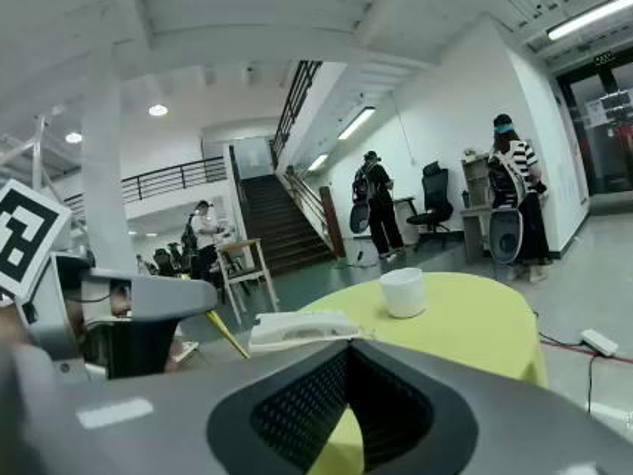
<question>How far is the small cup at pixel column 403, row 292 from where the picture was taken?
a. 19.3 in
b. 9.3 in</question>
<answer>a</answer>
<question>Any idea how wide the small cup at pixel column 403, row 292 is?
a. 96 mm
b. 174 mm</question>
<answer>a</answer>
